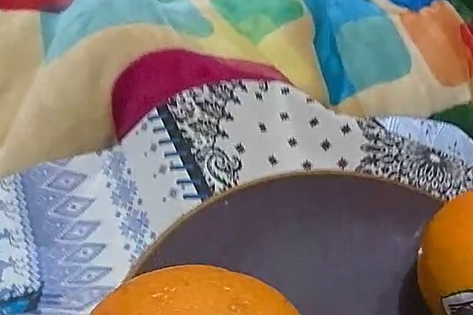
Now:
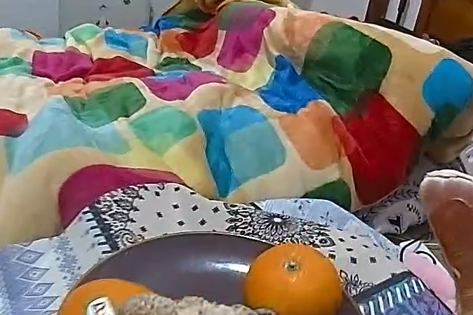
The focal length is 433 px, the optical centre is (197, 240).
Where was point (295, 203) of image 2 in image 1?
[422, 125]
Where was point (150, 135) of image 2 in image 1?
[239, 16]
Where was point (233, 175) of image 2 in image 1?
[346, 78]
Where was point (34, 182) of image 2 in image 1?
[77, 72]
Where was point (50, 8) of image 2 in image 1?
out of view
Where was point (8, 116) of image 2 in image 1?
out of view
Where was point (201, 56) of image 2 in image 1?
out of view
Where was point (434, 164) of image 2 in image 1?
out of view
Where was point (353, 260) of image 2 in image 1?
out of view
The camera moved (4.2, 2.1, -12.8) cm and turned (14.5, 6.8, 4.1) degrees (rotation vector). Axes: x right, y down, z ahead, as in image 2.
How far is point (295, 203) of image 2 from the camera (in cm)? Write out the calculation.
Match in image 1: (422, 125)
Lens distortion: too large to triangulate
Depth by eye ~ 53.2 cm
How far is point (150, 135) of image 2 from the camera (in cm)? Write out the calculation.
Match in image 1: (239, 16)
Lens distortion: too large to triangulate
Depth by eye ~ 53.4 cm
